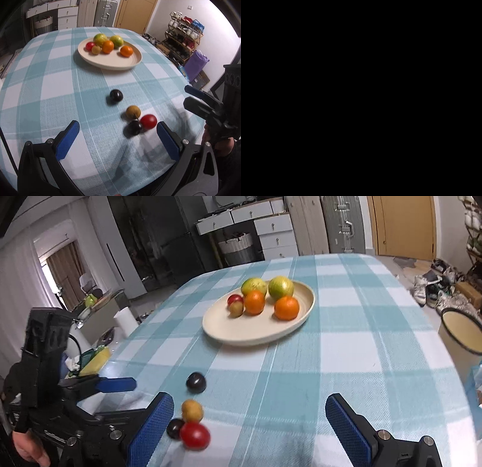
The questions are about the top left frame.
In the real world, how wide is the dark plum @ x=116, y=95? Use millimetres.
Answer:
That'd be about 27 millimetres.
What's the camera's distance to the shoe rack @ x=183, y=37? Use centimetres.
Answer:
It's 129.1 centimetres away.
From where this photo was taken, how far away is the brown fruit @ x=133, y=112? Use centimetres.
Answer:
About 17.5 centimetres from the camera.
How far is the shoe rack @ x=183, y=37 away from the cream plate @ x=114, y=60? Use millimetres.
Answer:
Just about 2009 millimetres.
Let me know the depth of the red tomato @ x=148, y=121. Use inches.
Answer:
Depth: 6.7 inches.
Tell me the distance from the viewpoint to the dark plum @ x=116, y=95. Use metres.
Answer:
Around 0.191 metres.
